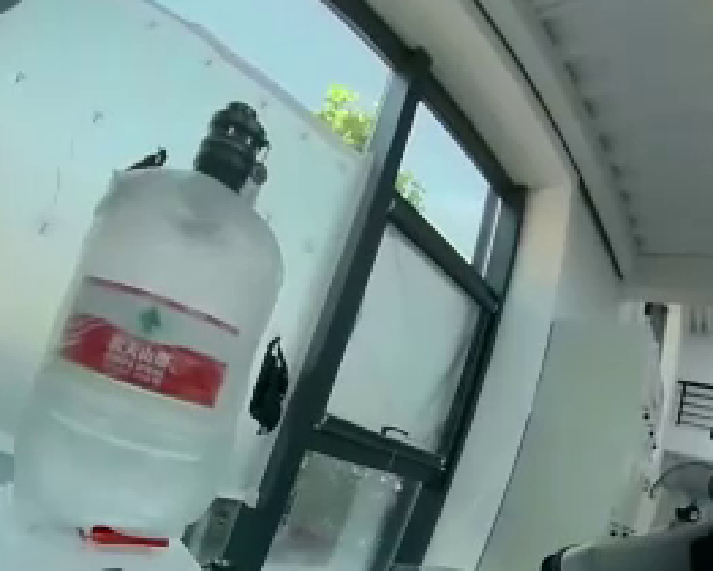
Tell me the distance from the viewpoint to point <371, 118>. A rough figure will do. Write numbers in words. one hundred fifty-five centimetres
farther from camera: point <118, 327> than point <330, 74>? no
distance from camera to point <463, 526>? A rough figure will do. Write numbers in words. one hundred fifty-five centimetres
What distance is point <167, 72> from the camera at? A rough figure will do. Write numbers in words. one hundred one centimetres
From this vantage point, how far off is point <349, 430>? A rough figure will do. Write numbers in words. one hundred thirty centimetres
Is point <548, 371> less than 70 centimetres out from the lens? no
